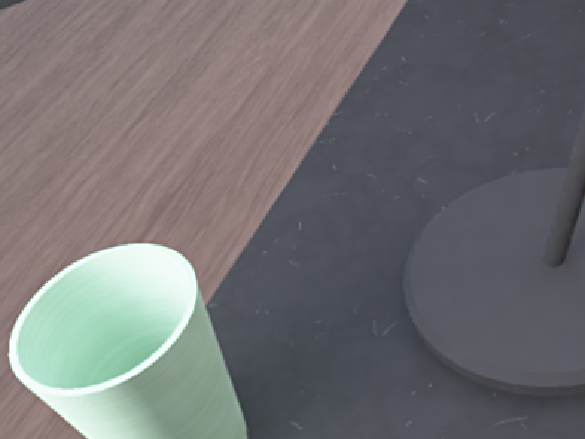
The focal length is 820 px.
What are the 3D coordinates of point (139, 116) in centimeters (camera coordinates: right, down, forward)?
(-40.2, -27.0, 221.7)

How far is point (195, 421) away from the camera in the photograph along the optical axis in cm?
38.4

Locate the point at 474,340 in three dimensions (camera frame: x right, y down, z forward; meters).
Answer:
(0.094, 0.062, 0.420)

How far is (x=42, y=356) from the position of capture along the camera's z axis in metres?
0.392

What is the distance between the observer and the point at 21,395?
158.4cm

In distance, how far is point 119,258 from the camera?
0.407 metres

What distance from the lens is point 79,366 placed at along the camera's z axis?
16.34 inches

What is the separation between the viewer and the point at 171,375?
0.357m

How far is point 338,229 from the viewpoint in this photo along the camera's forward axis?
53.8cm

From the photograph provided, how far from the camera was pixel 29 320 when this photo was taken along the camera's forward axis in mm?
389

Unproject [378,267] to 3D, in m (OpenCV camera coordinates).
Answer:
(0.053, 0.029, 0.503)

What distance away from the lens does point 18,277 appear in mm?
1852
